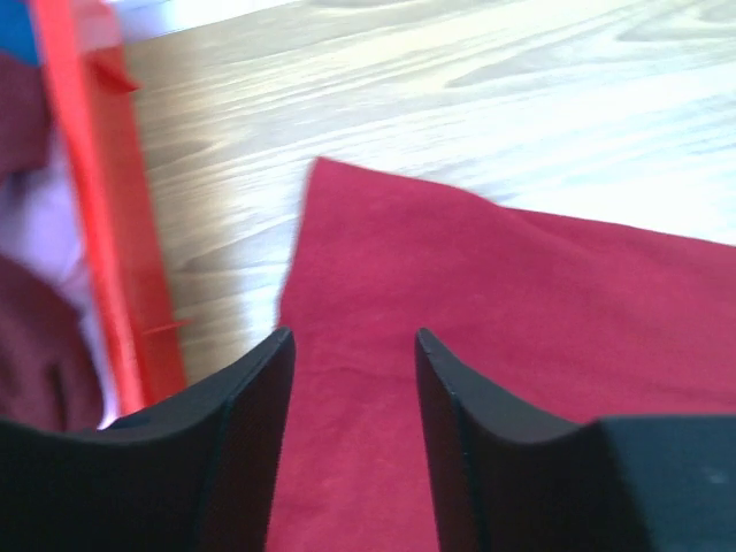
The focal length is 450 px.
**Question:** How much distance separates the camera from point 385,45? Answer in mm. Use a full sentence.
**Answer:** Relative to the camera, point 385,45 sits at a depth of 266 mm.

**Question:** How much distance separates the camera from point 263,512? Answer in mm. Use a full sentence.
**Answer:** Relative to the camera, point 263,512 sits at a depth of 109 mm.

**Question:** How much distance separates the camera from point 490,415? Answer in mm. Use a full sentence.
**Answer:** Relative to the camera, point 490,415 sits at a depth of 77 mm.

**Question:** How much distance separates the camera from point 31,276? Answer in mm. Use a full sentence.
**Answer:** Relative to the camera, point 31,276 sits at a depth of 186 mm.

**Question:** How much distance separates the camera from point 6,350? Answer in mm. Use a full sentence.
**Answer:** Relative to the camera, point 6,350 sits at a depth of 173 mm.

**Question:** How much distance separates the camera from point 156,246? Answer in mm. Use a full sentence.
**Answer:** Relative to the camera, point 156,246 sits at a depth of 273 mm.

